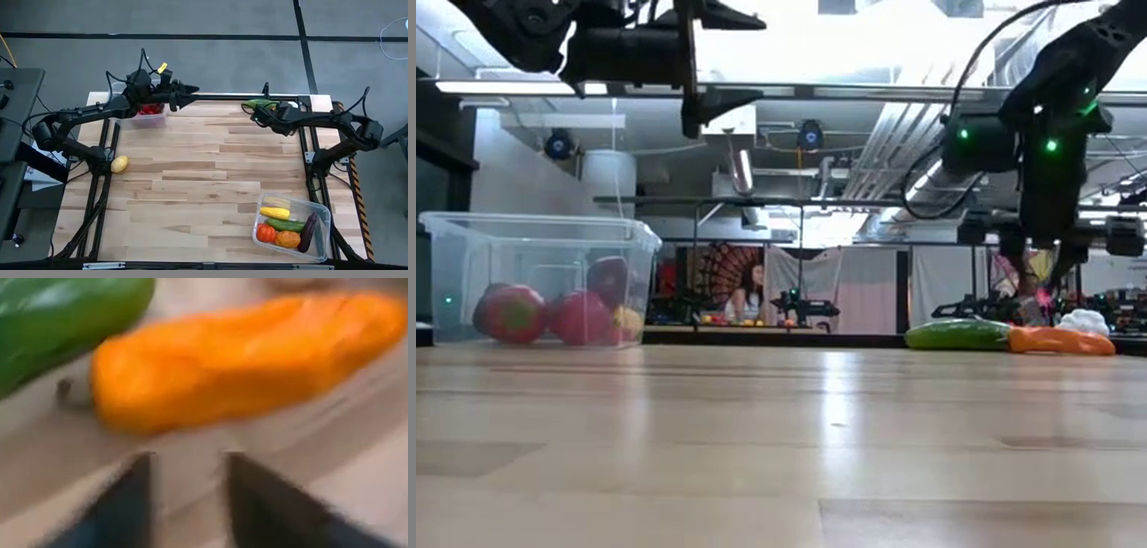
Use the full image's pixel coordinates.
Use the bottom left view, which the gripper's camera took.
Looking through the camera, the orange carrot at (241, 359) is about 16.5 centimeters away.
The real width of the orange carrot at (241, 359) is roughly 4.1 centimeters.
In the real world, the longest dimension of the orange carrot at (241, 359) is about 11.7 centimeters.
